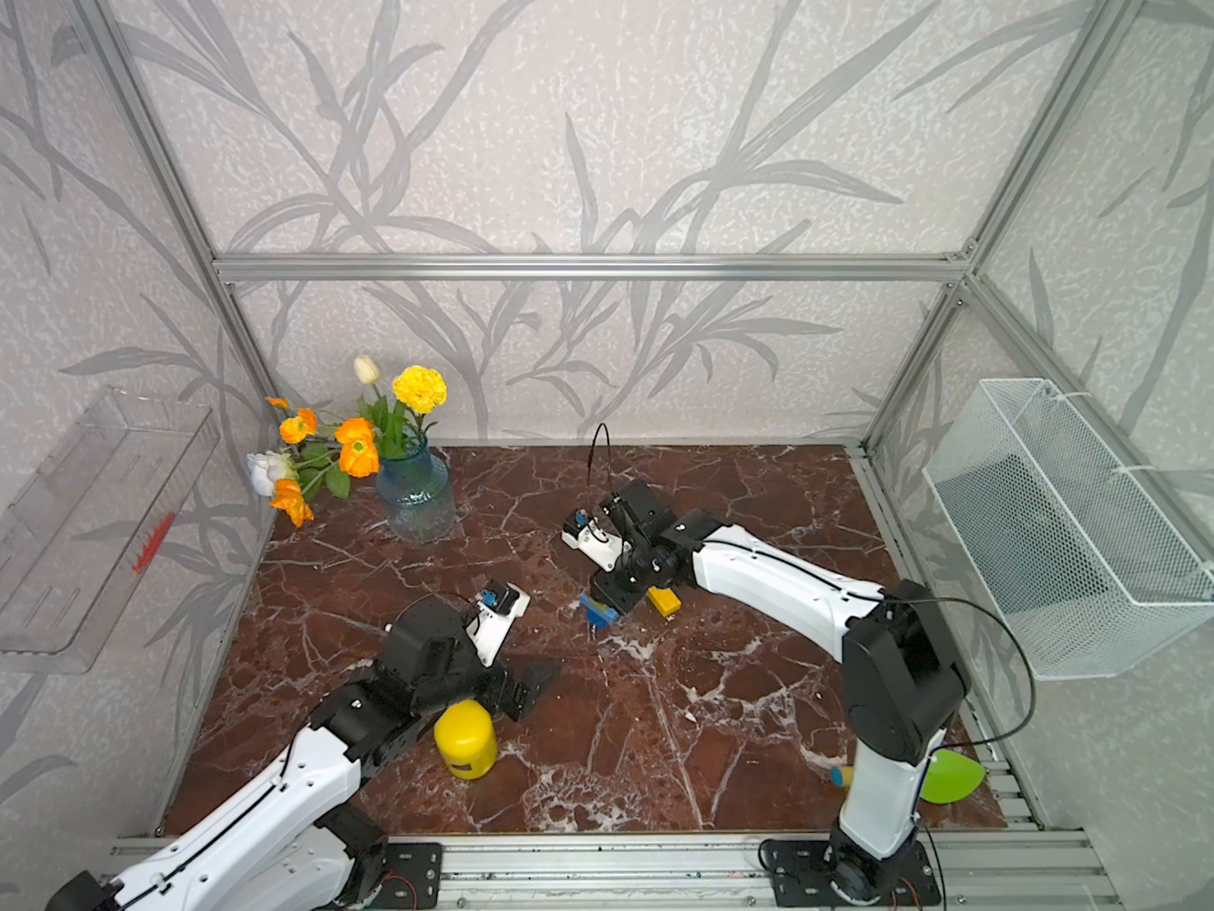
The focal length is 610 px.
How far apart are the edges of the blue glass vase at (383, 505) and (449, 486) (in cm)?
11.1
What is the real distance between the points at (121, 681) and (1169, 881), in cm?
127.5
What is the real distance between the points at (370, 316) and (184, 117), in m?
0.356
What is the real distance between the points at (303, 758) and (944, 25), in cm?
108.5
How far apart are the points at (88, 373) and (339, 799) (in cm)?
59.9
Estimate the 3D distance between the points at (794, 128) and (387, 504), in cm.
82.2
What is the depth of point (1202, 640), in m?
0.646
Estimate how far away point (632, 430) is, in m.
1.263
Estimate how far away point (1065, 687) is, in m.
0.806
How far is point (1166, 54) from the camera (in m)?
0.676
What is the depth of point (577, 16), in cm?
74.0
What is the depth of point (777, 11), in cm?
73.4
